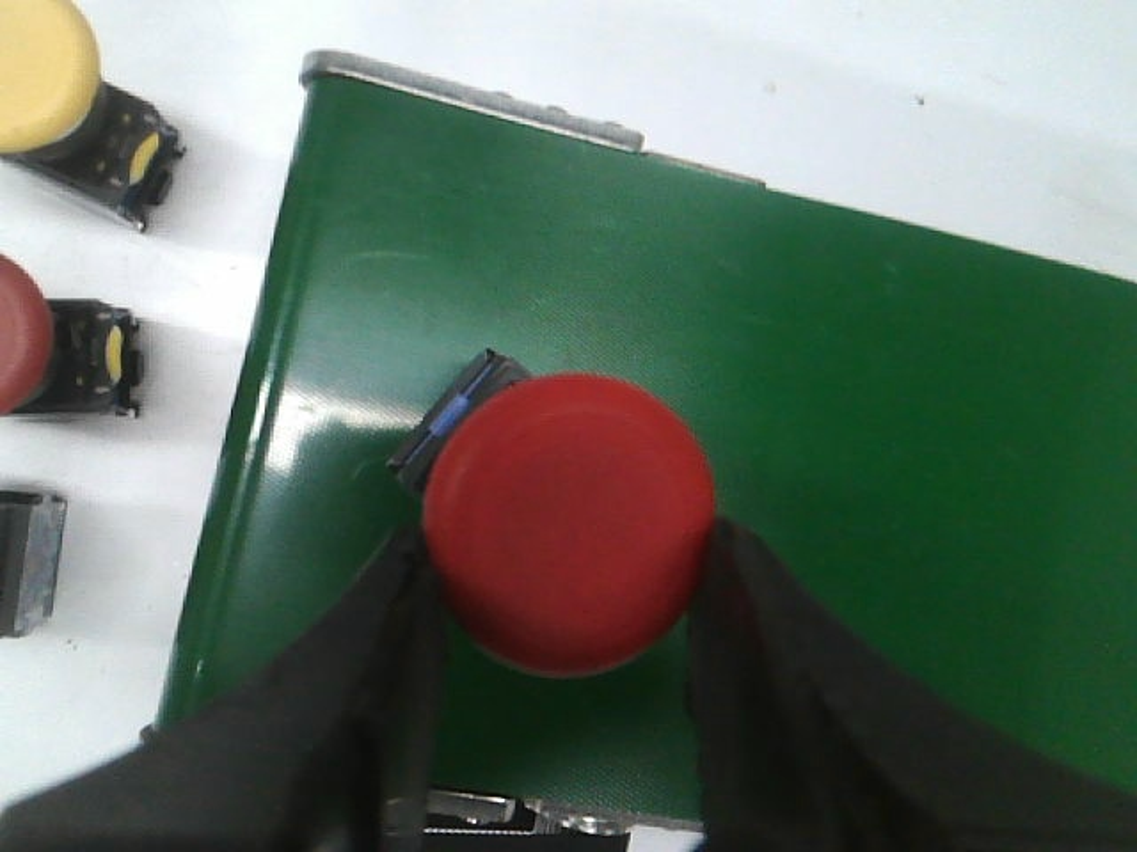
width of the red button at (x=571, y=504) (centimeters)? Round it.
Around 4 cm.
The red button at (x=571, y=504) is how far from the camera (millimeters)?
Around 119 mm.
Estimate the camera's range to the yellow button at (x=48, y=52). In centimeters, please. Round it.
Around 18 cm.
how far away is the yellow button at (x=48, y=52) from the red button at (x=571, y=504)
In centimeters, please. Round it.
Around 15 cm.
